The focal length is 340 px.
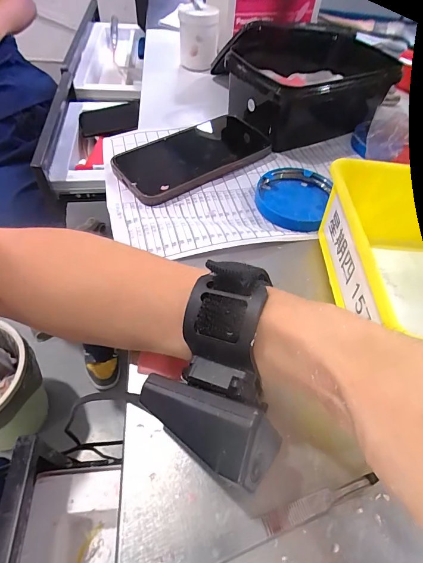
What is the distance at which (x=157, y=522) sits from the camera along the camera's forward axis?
0.17 meters

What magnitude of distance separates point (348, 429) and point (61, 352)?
108.5 centimetres

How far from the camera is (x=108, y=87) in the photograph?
0.76 metres

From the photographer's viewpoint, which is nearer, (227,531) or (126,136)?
(227,531)

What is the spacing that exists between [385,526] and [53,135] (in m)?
0.70

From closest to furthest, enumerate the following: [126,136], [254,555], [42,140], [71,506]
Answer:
[254,555]
[71,506]
[126,136]
[42,140]

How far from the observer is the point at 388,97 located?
47.2 cm

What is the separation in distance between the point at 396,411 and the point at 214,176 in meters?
0.28

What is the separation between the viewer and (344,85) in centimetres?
34.6

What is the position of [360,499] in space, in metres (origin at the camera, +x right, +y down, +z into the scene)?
(0.077, 0.112, 0.174)

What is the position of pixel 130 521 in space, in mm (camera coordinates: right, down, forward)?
(-40, 119, 167)

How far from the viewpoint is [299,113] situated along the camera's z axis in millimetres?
360

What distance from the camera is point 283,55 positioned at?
42.9 centimetres

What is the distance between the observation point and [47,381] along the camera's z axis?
1.02 m

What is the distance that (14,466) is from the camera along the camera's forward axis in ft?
0.83

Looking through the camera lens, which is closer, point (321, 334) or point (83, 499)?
point (321, 334)

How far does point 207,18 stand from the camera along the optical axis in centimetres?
46.1

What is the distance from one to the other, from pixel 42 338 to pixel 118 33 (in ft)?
3.15

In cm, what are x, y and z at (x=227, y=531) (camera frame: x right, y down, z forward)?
(0.8, 11.9, 16.1)

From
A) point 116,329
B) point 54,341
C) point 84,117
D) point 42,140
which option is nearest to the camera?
point 116,329

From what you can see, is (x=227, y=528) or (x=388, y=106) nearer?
(x=227, y=528)

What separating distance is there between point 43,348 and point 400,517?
3.740ft

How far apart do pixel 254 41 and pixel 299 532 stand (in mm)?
474
